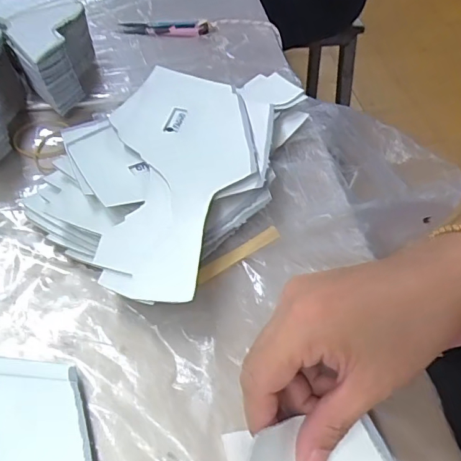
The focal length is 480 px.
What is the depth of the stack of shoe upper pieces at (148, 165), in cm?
37.3
